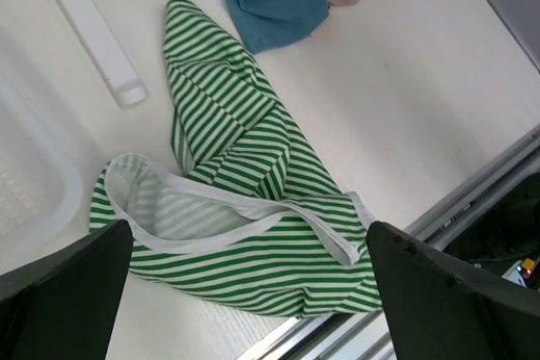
Along the gripper's pointing direction, the white basket located at 1,184 lies ahead of the fingertips by 16.4 centimeters.
The side offset from the fingertips to the white basket located at 1,184 works out to 24.6 centimeters left.
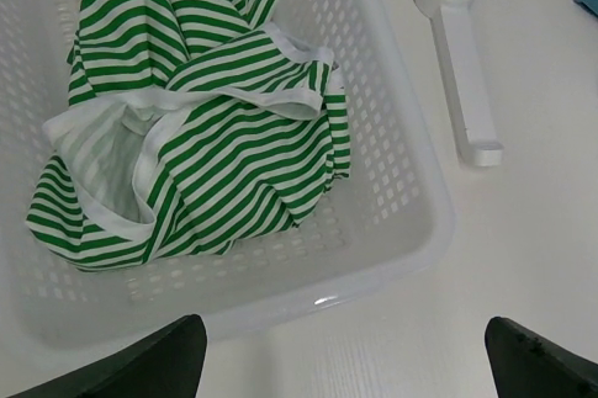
Along the gripper's pointing direction, the white basket located at 382,224 lies ahead of the fingertips by 17.6 centimeters.
The side offset from the fingertips to the white basket located at 382,224 works out to 2.1 centimeters right.
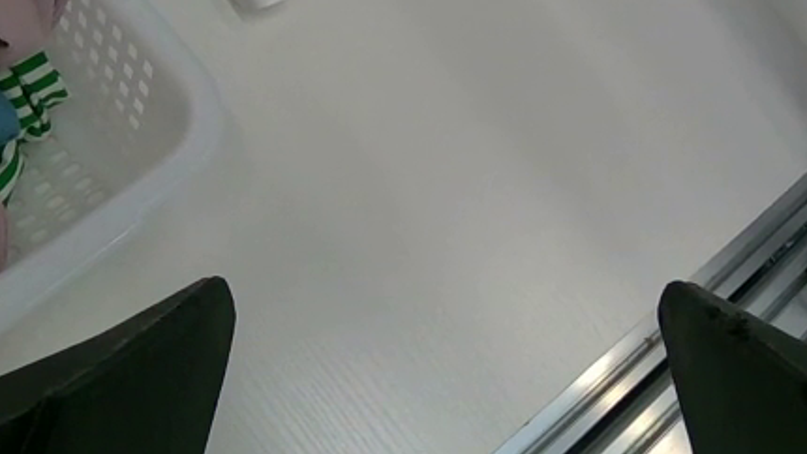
Along the gripper's pointing direction, the white basket located at 139,124 lies ahead of the fingertips by 16.2 centimeters.
The side offset from the fingertips to the white basket located at 139,124 works out to 14.8 centimeters left.
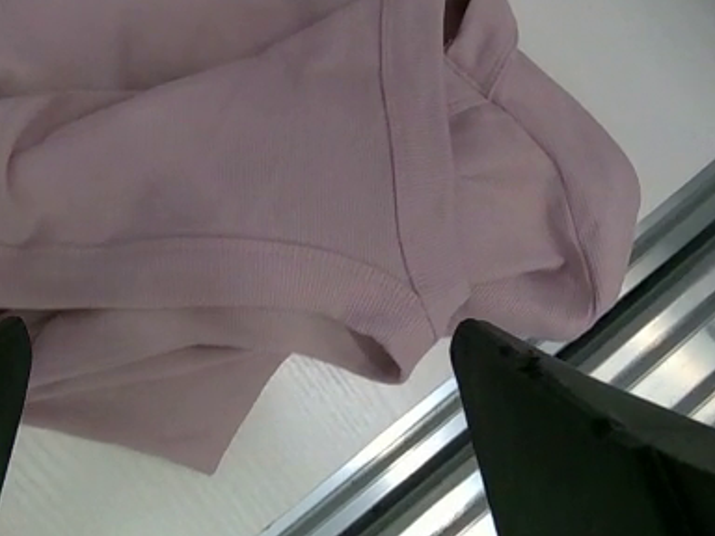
Along the gripper's pointing direction, the mauve garment located at 226,129 lies ahead of the fingertips by 12.6 centimeters.
The side offset from the fingertips to the mauve garment located at 226,129 works out to 1.0 centimeters left.
